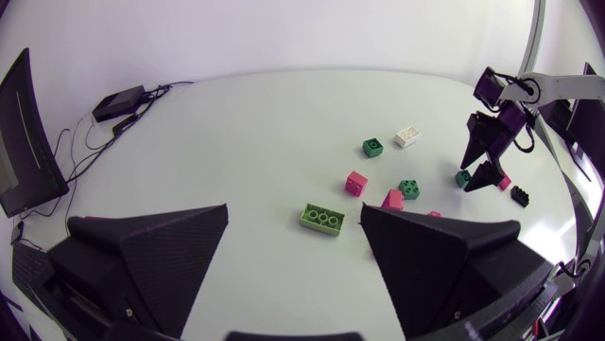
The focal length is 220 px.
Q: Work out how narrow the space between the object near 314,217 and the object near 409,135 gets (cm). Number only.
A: 23
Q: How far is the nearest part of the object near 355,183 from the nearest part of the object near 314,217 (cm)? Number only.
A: 5
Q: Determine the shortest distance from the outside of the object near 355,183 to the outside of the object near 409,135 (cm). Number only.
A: 15
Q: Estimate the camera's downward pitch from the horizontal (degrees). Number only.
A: 50
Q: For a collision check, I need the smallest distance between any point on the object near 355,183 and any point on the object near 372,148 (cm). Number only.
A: 8
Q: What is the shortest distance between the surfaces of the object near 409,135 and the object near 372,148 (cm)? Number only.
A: 5
